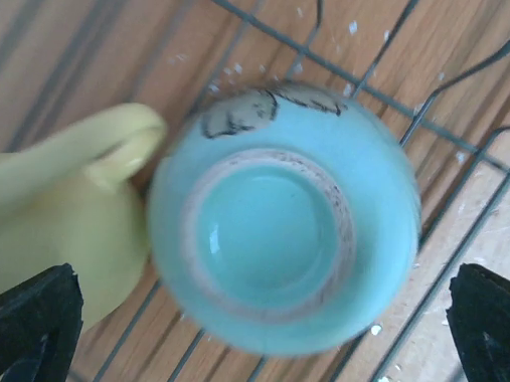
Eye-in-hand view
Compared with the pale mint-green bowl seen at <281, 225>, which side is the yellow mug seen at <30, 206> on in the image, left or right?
left
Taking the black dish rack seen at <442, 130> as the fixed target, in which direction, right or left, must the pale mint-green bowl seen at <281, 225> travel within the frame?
right
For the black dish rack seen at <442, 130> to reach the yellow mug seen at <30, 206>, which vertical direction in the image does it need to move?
down
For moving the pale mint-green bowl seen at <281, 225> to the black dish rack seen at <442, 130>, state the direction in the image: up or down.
up
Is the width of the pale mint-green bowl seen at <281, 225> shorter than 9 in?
yes
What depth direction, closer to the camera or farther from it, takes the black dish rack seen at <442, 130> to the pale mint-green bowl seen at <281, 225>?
closer
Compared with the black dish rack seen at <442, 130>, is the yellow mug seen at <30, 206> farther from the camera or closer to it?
closer
